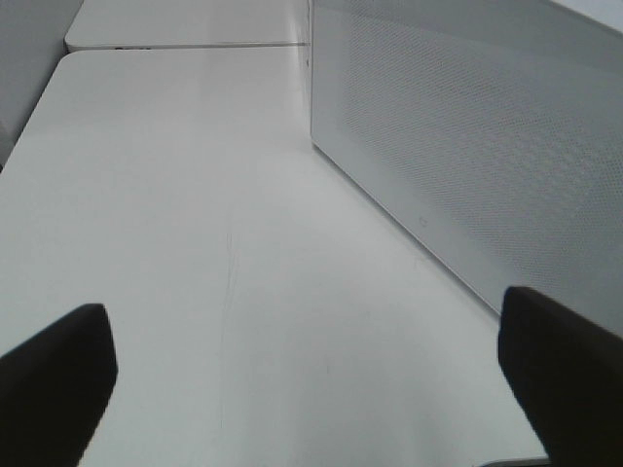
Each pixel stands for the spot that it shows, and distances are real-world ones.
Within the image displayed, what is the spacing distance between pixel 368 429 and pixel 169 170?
0.325 m

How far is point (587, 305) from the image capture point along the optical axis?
1.002ft

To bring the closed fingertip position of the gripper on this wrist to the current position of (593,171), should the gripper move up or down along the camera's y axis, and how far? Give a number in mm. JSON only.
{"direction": "up", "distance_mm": 54}

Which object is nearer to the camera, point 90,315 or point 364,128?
point 90,315

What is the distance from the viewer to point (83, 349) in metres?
0.106

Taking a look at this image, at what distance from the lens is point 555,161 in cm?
28.2

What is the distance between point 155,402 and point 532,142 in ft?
1.019

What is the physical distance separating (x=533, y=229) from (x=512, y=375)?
0.739ft

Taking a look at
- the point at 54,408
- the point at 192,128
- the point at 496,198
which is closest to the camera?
the point at 54,408

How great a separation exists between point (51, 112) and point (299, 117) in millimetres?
298

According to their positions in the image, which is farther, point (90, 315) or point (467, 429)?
point (467, 429)

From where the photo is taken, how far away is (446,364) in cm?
36.9

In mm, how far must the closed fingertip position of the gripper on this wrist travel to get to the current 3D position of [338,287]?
296

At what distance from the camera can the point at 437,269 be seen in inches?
16.75

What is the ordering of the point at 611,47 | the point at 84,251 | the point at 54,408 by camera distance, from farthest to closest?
the point at 84,251
the point at 611,47
the point at 54,408

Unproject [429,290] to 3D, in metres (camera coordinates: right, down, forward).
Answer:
(0.103, 0.067, 0.412)

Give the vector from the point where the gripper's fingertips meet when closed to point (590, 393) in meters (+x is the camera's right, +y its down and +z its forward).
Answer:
(0.051, 0.001, -0.033)

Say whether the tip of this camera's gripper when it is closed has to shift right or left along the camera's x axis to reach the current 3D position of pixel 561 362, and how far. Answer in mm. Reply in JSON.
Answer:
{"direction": "right", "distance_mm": 50}

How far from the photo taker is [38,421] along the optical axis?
90 millimetres

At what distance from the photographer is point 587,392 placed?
89mm

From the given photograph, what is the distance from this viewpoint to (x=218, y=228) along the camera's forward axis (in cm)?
46.0

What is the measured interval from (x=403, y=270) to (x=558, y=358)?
330mm

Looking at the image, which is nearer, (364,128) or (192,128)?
(364,128)

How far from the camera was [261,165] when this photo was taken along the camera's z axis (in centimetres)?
51.8

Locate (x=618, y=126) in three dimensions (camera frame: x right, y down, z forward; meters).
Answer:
(0.155, -0.043, 0.243)

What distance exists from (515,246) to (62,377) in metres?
0.310

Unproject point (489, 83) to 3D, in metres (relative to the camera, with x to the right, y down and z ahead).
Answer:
(0.111, -0.080, 0.300)
